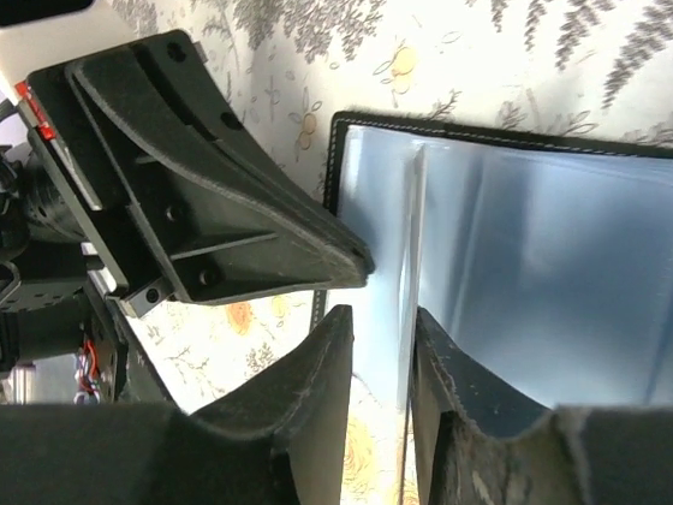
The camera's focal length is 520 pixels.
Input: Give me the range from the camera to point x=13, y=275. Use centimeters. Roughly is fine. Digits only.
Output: 29
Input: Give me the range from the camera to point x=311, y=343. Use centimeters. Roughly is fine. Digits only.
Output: 11
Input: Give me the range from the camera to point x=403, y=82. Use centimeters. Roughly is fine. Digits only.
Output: 19
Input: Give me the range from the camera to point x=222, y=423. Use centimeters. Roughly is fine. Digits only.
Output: 7
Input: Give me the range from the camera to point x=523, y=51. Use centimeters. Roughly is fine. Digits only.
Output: 15
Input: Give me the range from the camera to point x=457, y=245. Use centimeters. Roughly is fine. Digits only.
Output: 16
